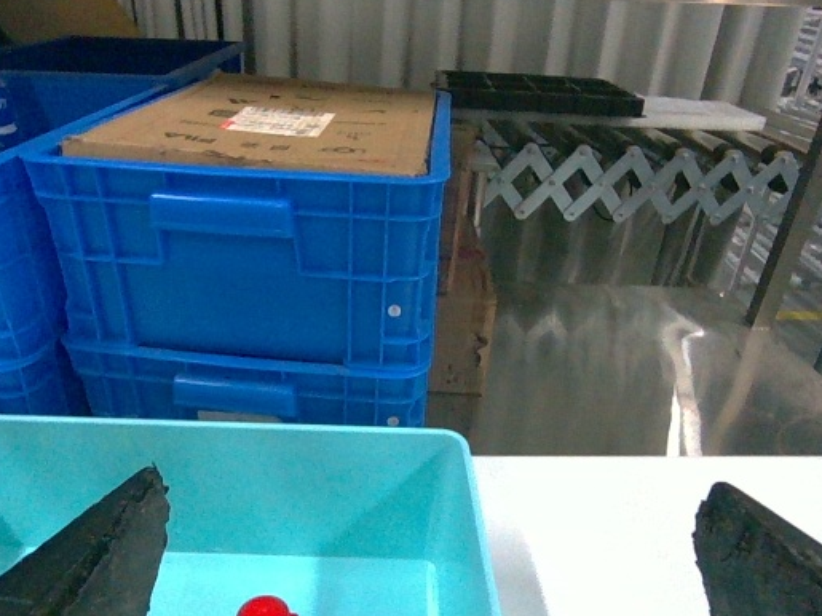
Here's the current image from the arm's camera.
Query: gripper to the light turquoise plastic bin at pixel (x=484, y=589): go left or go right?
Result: right
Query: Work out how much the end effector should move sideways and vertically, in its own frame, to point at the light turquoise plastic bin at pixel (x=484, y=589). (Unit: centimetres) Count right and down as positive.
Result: [3.7, 15.9]
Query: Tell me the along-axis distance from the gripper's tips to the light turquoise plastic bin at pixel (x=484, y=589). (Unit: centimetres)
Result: 11.2
